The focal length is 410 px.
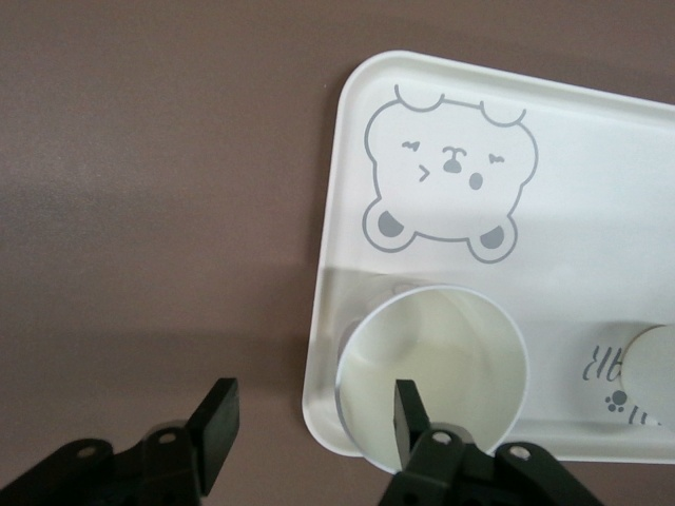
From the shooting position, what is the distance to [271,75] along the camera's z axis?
211mm

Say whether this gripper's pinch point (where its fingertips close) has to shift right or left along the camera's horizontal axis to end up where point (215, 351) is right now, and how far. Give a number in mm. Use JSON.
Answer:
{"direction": "left", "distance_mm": 58}

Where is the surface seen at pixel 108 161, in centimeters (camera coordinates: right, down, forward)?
(-11.7, -4.8, 20.4)

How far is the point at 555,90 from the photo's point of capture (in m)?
0.222

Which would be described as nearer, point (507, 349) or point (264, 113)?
point (507, 349)

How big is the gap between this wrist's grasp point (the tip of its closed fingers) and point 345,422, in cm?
1.6

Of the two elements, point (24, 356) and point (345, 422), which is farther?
point (24, 356)

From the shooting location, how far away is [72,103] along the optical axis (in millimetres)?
199

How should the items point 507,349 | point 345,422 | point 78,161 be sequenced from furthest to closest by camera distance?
point 78,161 → point 507,349 → point 345,422

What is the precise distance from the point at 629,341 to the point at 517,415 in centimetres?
15.3

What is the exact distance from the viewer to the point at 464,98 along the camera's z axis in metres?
0.224

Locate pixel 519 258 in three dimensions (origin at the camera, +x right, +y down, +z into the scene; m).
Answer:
(0.106, 0.001, 0.242)

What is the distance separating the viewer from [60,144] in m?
0.200

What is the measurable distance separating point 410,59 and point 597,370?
0.731 feet

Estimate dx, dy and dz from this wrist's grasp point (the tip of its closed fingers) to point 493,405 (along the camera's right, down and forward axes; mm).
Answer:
(75, 1, 9)

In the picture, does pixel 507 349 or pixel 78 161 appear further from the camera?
pixel 78 161

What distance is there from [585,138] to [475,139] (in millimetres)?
69

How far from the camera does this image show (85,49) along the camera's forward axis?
19.7cm

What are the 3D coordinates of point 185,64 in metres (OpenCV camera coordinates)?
(-0.078, -0.097, 0.204)

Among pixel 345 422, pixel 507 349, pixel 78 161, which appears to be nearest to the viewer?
pixel 345 422

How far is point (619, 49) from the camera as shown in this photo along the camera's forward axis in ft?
0.781

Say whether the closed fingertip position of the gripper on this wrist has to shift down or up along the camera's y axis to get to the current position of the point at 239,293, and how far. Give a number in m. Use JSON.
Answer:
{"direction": "up", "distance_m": 0.043}

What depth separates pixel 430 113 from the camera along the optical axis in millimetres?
222

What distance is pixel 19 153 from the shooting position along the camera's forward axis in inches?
7.80

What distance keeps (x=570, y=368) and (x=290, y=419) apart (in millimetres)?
177

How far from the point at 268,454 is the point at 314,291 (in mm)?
100

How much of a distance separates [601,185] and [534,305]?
0.270 ft
